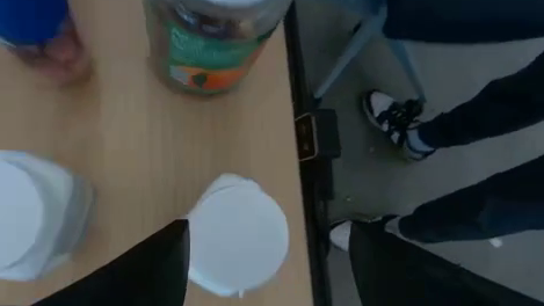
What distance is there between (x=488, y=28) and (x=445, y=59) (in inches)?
21.80

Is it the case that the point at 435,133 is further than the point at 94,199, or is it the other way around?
the point at 435,133

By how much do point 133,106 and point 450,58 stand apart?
142.5cm

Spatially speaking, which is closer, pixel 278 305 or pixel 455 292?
pixel 455 292

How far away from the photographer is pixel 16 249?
0.118 meters

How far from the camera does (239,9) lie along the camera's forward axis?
13.9cm

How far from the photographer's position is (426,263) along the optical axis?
0.079m

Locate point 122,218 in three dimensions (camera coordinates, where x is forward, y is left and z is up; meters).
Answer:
(0.206, 0.085, -0.037)

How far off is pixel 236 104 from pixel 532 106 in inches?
32.90

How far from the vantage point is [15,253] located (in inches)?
4.65

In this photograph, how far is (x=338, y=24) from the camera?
1.342m

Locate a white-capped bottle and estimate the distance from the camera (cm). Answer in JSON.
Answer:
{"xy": [238, 233], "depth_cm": 14.0}

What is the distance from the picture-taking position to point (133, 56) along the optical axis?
0.730ft

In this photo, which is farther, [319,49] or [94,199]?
[319,49]

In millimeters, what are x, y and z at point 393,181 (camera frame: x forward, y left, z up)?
(1312, -411, -99)

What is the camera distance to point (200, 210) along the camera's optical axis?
5.41 inches

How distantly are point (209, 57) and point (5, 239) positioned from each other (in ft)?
0.346

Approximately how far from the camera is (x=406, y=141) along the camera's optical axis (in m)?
1.274
